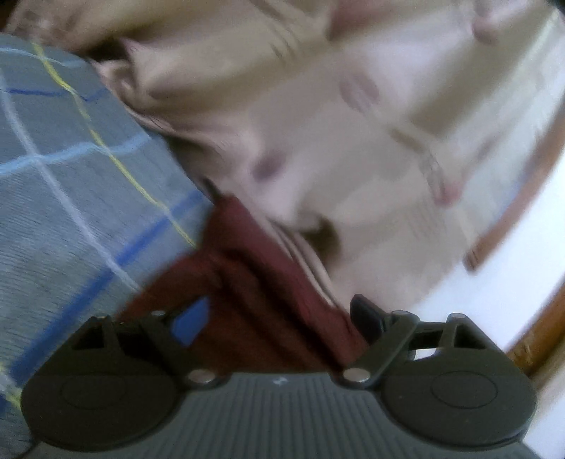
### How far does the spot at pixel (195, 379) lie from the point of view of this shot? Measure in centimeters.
5.9 centimeters

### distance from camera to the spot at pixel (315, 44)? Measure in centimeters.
33.1 centimeters

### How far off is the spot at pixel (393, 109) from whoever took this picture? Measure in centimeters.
40.4 centimeters

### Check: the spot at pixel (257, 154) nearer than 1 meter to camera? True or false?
true

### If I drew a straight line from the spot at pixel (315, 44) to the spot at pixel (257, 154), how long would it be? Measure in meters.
0.214 meters

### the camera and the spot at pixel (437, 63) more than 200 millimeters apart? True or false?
true

